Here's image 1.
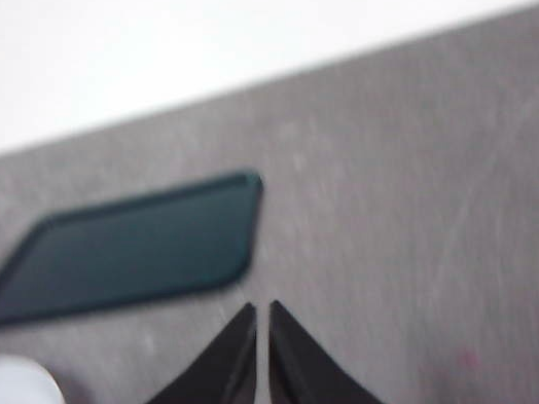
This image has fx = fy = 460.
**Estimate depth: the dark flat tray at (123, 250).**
~16.6 in

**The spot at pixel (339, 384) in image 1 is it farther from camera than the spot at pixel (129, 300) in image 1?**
No

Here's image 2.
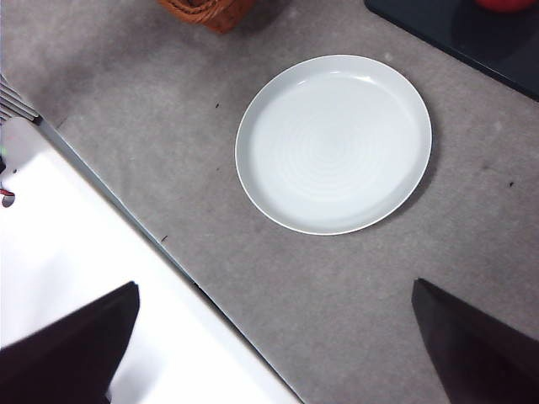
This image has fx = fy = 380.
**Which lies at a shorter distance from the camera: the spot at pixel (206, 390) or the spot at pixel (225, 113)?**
The spot at pixel (206, 390)

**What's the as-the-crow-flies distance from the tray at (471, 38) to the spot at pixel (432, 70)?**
~1.8 in

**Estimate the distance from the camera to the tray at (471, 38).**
~14.3 in

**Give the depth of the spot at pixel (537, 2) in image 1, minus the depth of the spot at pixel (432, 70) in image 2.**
10.5 in

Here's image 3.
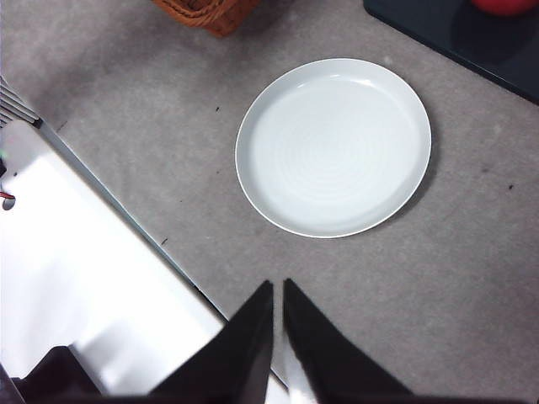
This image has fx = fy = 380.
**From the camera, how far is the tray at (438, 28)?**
~14.9 in

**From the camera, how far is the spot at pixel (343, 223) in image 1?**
~14.4 in

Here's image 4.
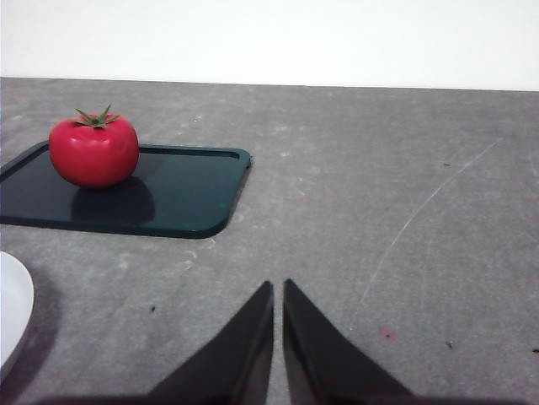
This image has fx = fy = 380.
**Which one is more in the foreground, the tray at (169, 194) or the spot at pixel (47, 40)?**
The tray at (169, 194)

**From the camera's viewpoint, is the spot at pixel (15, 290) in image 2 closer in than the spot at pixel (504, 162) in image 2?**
No

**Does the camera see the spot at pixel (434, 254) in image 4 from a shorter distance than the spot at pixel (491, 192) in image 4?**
Yes

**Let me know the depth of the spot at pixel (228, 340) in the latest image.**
~3.3 in

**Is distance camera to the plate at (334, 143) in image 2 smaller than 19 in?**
Yes

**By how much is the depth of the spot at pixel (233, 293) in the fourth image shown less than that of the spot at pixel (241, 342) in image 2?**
2.9 in

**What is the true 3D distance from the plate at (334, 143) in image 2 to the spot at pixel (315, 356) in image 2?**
~7.8 in

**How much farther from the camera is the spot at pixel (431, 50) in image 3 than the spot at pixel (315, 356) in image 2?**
2.1 in

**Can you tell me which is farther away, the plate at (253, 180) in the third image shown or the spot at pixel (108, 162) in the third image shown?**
The spot at pixel (108, 162) in the third image shown

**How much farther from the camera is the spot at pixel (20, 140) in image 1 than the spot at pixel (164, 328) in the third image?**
16.5 in

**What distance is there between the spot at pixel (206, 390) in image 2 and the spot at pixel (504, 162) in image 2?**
~13.0 in

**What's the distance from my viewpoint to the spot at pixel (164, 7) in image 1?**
~26.1 in

